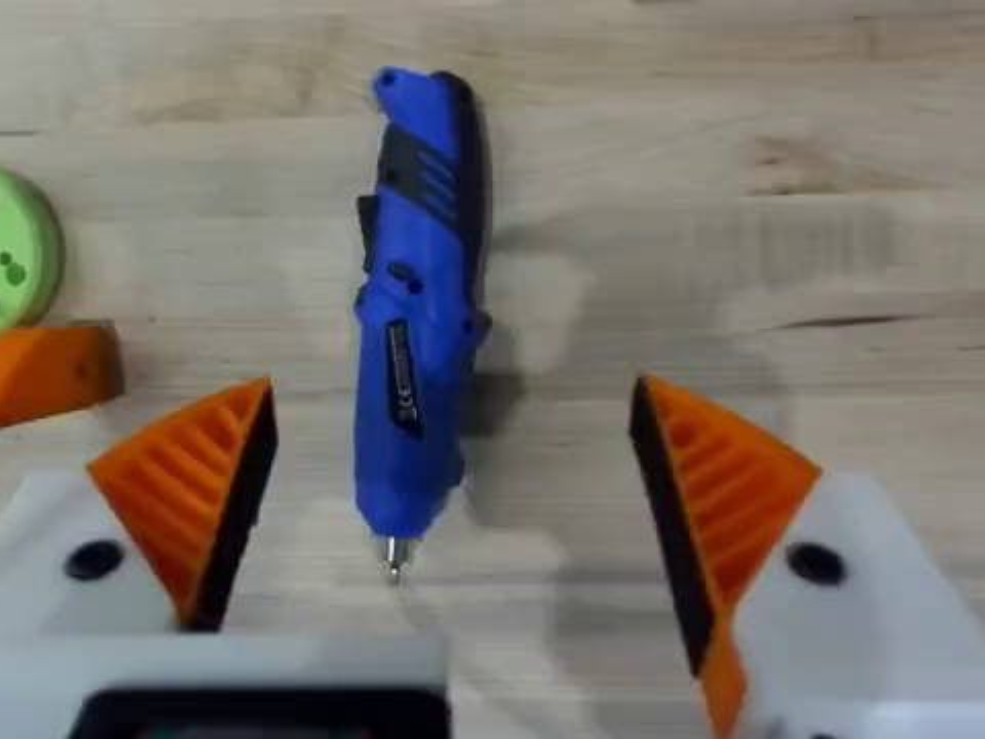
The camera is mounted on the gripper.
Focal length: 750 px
- Is the blue screwdriver at <423, 214> more than 11 centimetres in width? Answer yes or no.
- No.
- how big is the blue screwdriver at <423, 214> lengthwise
Round it. Don't use digits.
- Twenty centimetres.
